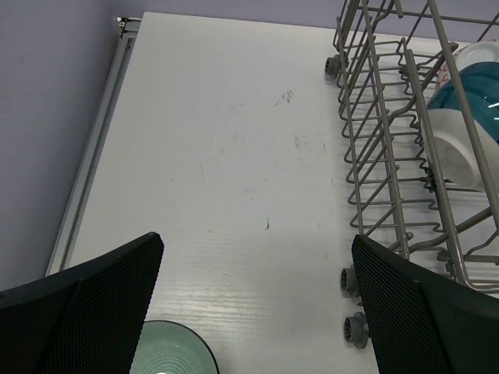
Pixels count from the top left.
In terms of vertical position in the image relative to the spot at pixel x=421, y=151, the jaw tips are further down.
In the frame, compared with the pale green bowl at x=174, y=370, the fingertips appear higher.
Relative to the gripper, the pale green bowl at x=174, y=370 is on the left.
